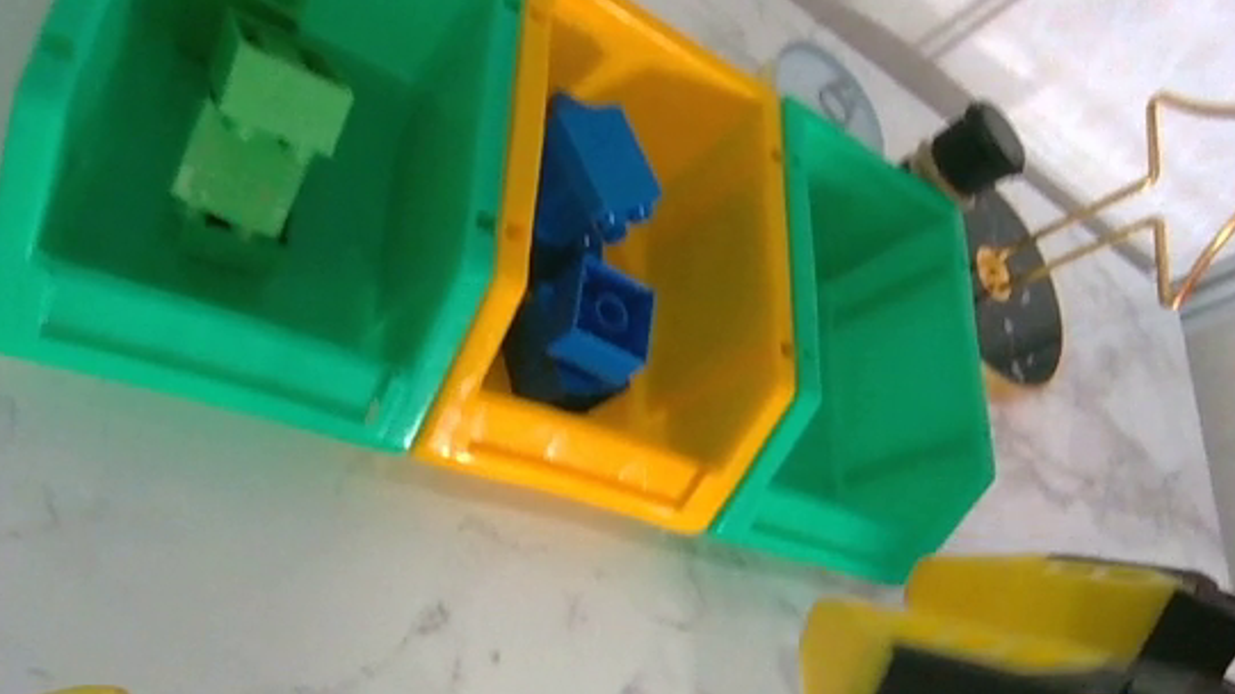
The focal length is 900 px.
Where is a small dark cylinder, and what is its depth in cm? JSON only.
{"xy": [980, 144], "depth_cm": 41.0}
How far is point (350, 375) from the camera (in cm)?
26.3
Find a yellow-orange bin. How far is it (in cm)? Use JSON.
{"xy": [610, 455], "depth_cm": 31.0}
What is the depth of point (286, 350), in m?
0.25
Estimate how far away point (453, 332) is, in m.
0.26
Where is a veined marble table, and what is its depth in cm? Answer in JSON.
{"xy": [316, 603], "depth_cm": 28.2}
